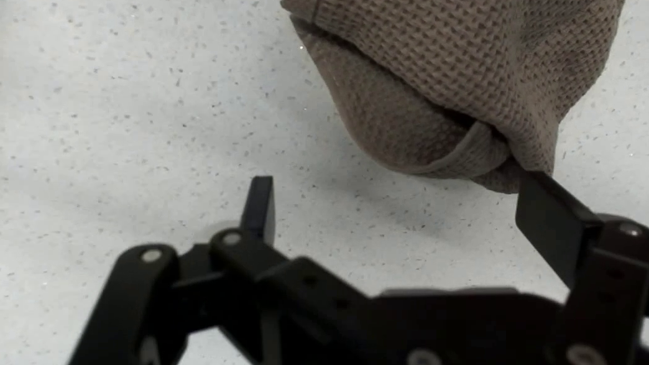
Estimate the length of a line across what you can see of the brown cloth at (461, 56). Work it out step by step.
Actual span ≈ 15.0 cm
Edge pixels: (311, 56), (607, 56)
Span in the image = 607 − 311 = 296 px
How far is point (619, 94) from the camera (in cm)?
30.7
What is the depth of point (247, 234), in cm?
11.4
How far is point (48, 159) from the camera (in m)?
0.26
